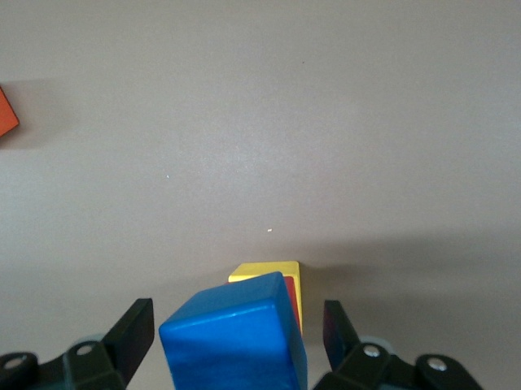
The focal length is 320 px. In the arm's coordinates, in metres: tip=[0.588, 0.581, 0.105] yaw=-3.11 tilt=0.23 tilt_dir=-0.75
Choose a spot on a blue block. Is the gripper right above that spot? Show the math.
Blue block: pixel (232, 344)
Spot straight below the gripper: (241, 310)
Error right in the picture ≈ 0.005 m (as if seen from straight overhead; perspective puts the point's pixel left of the landing spot)
Error up in the picture ≈ -0.001 m
Picture right, in the arm's axes = (cos(yaw), sin(yaw)) = (cos(-3.11), sin(-3.11)) = (-1.000, -0.032)
Picture up, in the arm's axes = (-sin(yaw), cos(yaw)) = (0.032, -1.000)
Move = error right · picture right + error up · picture up = 0.005 · (-1.000, -0.032) + (-0.001) · (0.032, -1.000) = (-0.005, 0.001) m
New position = tip + move = (0.588, 0.581) + (-0.005, 0.001) = (0.583, 0.582) m
Length of the move = √((-0.005)² + 0.001²) = 0.005 m
Lined up (within 0.02 m)? 0.005 < 0.02, so yes
